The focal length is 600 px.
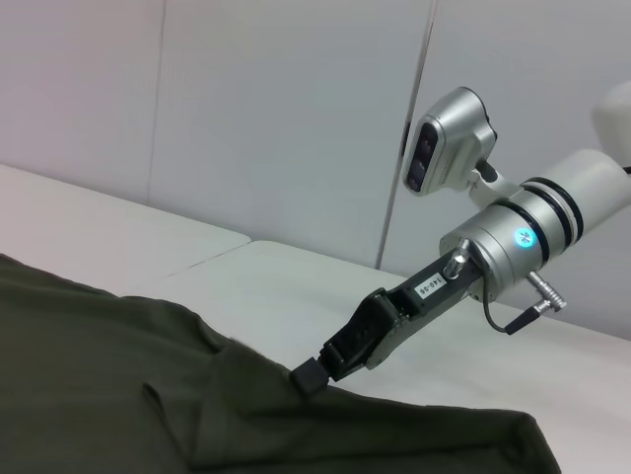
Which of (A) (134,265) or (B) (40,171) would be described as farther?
(B) (40,171)

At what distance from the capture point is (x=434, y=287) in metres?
0.425

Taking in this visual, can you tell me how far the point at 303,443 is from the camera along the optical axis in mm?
403

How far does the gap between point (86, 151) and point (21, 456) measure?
2.336 feet

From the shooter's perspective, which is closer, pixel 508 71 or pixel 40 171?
pixel 508 71

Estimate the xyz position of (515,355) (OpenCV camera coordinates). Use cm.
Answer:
(21.2, 11.8, 62.2)

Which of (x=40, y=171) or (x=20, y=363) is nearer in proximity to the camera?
(x=20, y=363)

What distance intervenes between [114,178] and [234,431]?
0.666 metres

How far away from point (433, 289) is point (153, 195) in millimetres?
634

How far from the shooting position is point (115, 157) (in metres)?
0.961

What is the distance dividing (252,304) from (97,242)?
23.4 centimetres

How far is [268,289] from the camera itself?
690mm

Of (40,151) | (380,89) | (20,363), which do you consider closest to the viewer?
(20,363)

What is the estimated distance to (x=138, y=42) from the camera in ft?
2.948

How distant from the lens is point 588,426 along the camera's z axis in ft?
1.656

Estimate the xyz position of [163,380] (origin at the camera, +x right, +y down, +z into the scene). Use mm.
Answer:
(-108, 104, 448)

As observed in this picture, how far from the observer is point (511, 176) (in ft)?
2.422

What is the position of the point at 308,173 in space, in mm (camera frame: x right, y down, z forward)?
(-1, -96, 844)

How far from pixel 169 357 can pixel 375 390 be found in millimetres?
171

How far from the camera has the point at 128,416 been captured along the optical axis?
15.84 inches

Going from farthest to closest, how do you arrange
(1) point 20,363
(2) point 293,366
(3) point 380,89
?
(3) point 380,89, (2) point 293,366, (1) point 20,363

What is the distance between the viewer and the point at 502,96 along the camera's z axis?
0.721 metres

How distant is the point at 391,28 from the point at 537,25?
0.170 m
